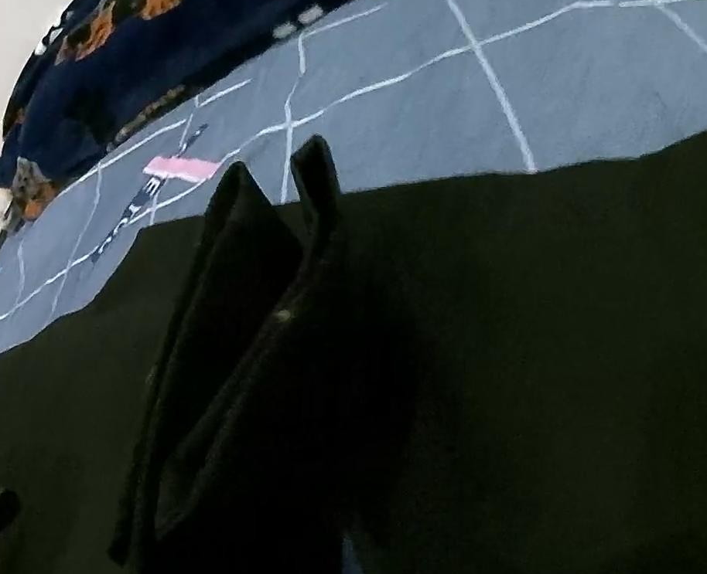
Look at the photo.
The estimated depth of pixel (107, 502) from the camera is 17.6 cm.
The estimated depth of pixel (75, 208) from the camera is 43.0 cm.
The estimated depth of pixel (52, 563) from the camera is 17.4 cm.
